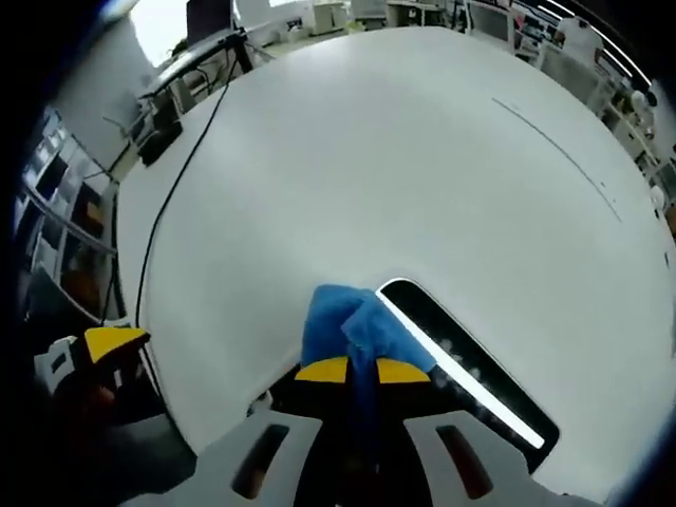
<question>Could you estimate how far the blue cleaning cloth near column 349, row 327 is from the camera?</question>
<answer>about 10.6 centimetres</answer>
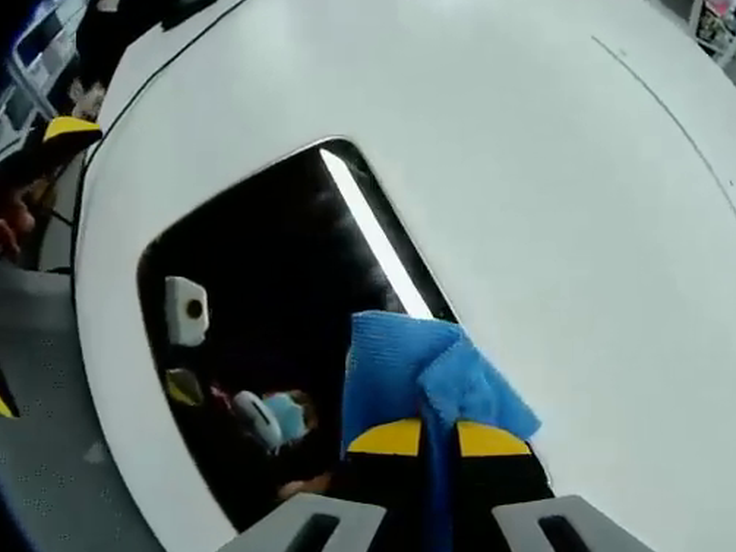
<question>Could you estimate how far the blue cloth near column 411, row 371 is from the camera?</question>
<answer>about 11.4 centimetres</answer>
